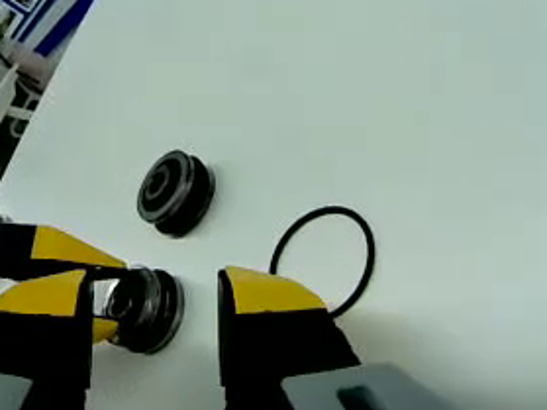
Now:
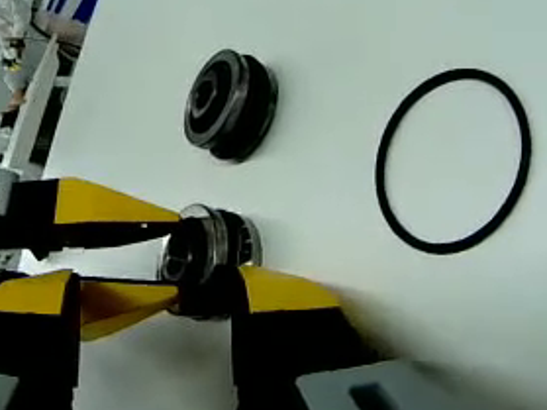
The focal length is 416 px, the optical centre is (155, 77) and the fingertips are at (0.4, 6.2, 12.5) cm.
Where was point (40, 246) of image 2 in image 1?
[15, 274]
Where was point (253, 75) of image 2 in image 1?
[197, 174]
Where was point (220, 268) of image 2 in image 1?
[151, 316]
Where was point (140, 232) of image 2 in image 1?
[94, 273]
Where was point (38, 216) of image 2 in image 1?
[17, 251]
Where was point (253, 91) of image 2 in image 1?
[196, 186]
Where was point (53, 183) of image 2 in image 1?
[32, 228]
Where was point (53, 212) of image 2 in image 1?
[30, 250]
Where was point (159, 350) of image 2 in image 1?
[101, 373]
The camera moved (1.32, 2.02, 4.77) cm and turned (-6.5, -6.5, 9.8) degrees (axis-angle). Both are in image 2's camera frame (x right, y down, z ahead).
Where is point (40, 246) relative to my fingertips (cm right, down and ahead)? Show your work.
Same point in image 1: (15, 274)
Lens distortion: too large to triangulate
Depth ≈ 15.1 cm
Right of the camera ≈ -4.6 cm
Down from the camera ≈ 6.7 cm
From the fingertips = (right, down, depth) − fingertips = (-4.6, 6.7, 15.1) − (0.4, 6.2, 12.5) = (-5.0, 0.5, 2.6) cm
Would the fingertips close on that exact spot? no
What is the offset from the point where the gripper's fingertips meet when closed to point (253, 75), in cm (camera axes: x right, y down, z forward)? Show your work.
Same point in image 1: (197, 174)
Lens distortion: too large to triangulate
Depth ≈ 15.2 cm
Right of the camera = (x − centre x) × depth / focal length = (253 − 155) × 15.2 / 416 = 3.6 cm
Down from the camera = (y − centre y) × depth / focal length = (75 − 77) × 15.2 / 416 = -0.1 cm
From the fingertips = (right, down, depth) − fingertips = (3.6, -0.1, 15.2) − (0.4, 6.2, 12.5) = (3.2, -6.3, 2.7) cm
Would the fingertips close on that exact spot? no
